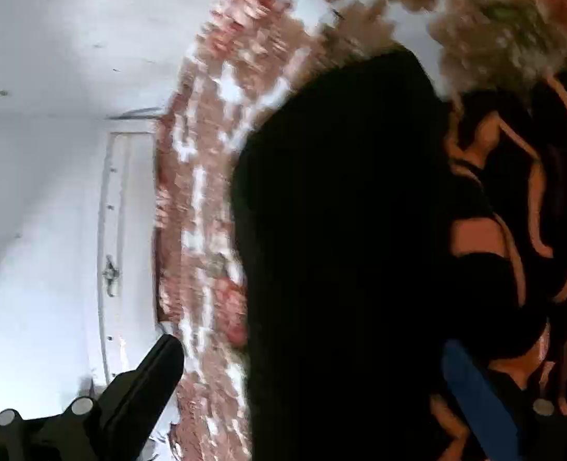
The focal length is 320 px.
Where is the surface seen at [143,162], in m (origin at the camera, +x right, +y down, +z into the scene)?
(-0.549, -0.270, 1.153)

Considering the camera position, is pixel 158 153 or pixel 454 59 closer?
pixel 454 59

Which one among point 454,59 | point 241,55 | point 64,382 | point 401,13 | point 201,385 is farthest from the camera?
point 64,382

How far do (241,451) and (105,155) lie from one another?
115.4 cm

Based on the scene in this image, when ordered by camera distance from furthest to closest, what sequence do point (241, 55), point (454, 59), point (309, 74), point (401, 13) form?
point (241, 55)
point (309, 74)
point (401, 13)
point (454, 59)

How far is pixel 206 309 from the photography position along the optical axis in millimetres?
682

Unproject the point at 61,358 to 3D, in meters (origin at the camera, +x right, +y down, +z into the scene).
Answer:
(-0.908, 0.484, 0.975)

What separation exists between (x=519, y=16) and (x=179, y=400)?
3.697 ft

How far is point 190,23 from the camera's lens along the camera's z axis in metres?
0.686

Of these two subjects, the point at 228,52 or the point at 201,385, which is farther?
the point at 201,385

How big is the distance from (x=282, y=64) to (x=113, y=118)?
1.022 m

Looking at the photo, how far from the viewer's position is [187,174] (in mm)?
841

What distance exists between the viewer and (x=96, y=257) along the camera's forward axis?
1.082 metres

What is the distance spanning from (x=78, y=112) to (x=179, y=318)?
95.0 cm

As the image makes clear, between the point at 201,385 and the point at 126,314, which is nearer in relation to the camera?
the point at 201,385

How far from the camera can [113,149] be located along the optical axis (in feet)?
3.721

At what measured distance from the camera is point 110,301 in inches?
42.31

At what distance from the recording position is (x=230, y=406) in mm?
553

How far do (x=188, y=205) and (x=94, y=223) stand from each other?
558 millimetres

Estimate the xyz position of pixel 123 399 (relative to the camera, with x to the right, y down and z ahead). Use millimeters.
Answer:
(-46, 46, 72)

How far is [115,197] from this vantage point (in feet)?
3.678

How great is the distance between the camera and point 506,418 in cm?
5.5

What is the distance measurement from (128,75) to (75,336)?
968 millimetres
